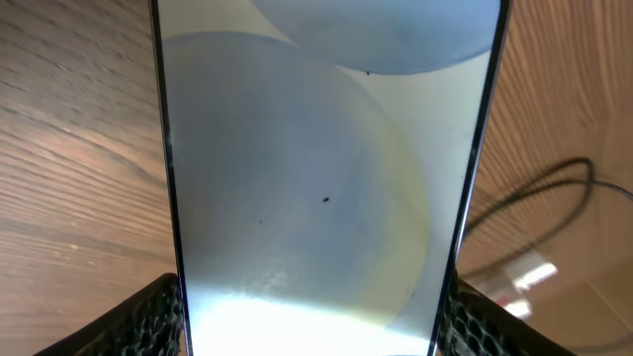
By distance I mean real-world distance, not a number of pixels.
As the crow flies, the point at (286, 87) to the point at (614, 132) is 34 centimetres.
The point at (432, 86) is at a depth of 7 centimetres.
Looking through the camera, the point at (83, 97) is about 13 centimetres away.
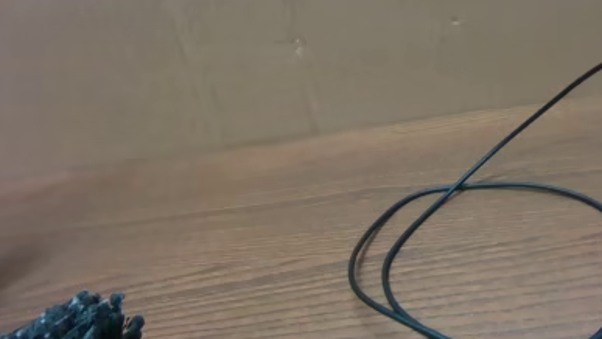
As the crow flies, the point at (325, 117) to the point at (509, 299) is 38 centimetres.
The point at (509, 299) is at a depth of 33 centimetres.
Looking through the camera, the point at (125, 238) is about 56 centimetres away.
